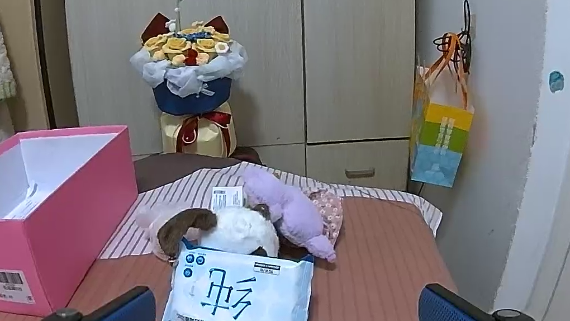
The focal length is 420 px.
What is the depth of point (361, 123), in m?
1.273
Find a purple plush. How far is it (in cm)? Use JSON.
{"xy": [291, 215], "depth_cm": 41.6}
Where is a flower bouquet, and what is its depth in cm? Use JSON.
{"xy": [191, 80], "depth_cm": 89.3}
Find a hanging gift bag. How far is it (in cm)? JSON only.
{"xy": [440, 147], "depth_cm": 86.6}
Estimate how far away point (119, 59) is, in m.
1.109
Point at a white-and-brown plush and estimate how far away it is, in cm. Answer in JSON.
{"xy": [236, 229], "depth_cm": 36.8}
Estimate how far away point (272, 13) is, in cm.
110.7
